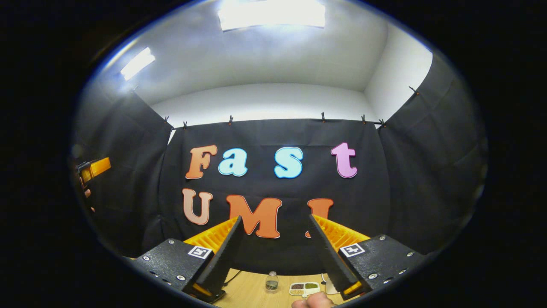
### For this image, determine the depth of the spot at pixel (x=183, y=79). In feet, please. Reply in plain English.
5.1 feet.

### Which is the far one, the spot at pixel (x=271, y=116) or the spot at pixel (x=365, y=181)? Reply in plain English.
Farther: the spot at pixel (x=271, y=116)

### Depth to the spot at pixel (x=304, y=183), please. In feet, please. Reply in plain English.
2.4 feet.

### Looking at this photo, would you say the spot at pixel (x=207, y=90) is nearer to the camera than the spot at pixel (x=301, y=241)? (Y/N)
N

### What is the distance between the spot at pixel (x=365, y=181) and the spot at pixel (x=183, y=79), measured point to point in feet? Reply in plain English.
My estimate is 9.2 feet.

